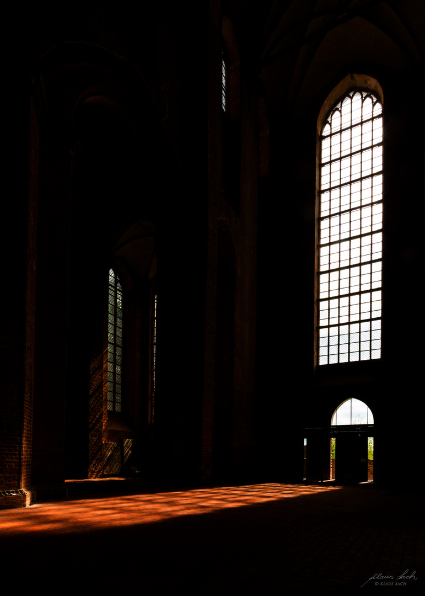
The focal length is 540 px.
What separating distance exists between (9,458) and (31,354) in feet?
5.33

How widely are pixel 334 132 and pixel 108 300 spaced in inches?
471

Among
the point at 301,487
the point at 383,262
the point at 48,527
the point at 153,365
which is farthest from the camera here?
the point at 153,365

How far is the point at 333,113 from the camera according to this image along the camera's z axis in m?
23.3

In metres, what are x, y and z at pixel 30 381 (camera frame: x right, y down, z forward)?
(-2.74, 1.26, 8.16)

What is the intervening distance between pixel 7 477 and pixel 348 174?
1853 cm

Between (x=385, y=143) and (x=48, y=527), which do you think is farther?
(x=385, y=143)

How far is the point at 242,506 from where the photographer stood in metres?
9.21

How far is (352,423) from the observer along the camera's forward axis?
64.6ft

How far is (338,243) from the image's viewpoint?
71.4 ft

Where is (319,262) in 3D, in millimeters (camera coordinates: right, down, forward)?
(4420, -1439, 22297)

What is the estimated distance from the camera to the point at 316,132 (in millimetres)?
23062

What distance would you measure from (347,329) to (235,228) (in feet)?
20.4

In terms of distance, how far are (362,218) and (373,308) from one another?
3647 mm

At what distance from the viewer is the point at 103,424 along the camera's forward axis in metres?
18.3

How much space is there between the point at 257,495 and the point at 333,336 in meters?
10.2

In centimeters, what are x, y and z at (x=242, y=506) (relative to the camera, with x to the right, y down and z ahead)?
(52, 357, 931)

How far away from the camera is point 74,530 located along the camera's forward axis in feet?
19.5

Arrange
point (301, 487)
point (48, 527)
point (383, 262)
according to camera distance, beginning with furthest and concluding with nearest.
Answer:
1. point (383, 262)
2. point (301, 487)
3. point (48, 527)

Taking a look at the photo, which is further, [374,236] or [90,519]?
[374,236]

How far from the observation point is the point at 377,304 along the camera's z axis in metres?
20.0

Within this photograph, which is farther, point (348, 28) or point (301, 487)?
point (348, 28)

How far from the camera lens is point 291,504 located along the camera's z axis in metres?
9.93
